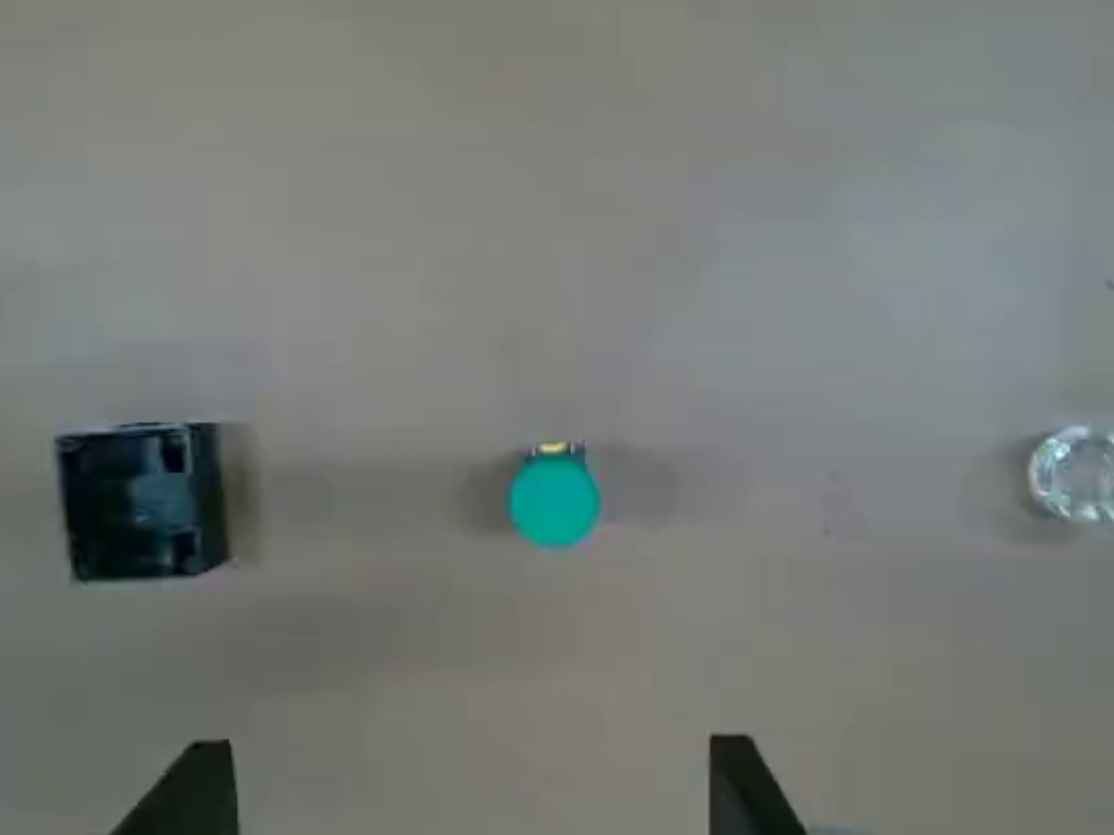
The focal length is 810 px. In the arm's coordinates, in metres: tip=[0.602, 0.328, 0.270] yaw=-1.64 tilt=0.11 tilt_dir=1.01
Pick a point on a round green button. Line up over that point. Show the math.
Round green button: pixel (554, 492)
Spot straight below the gripper: (557, 533)
Error right in the image ≈ 0.004 m
Error up in the image ≈ 0.028 m
Image right, in the arm's axes = (cos(yaw), sin(yaw)) = (cos(-1.64), sin(-1.64)) = (-0.069, -0.998)
Image up, in the arm's axes = (-sin(yaw), cos(yaw)) = (0.998, -0.069)
Move = error right × image right + error up × image up = 0.004 × (-0.069, -0.998) + 0.028 × (0.998, -0.069) = (0.028, -0.006) m
Target = tip + move = (0.602, 0.328) + (0.028, -0.006) = (0.630, 0.322) m
Length of the move = √(0.028² + (-0.006)²) = 0.029 m
Lined up before moving (within 0.02 m)? 0.029 ≥ 0.02, so no
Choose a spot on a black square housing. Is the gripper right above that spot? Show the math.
Black square housing: pixel (142, 486)
Spot straight below the gripper: (557, 533)
Error right in the image ≈ -0.206 m
Error up in the image ≈ 0.027 m
Image right, in the arm's axes = (cos(yaw), sin(yaw)) = (cos(-1.64), sin(-1.64)) = (-0.069, -0.998)
Image up, in the arm's axes = (-sin(yaw), cos(yaw)) = (0.998, -0.069)
Move = error right × image right + error up × image up = -0.206 × (-0.069, -0.998) + 0.027 × (0.998, -0.069) = (0.041, 0.204) m
Target = tip + move = (0.602, 0.328) + (0.041, 0.204) = (0.643, 0.532) m
Length of the move = √(0.041² + 0.204²) = 0.208 m
Lined up (within 0.02 m)? 0.208 ≥ 0.02, so no
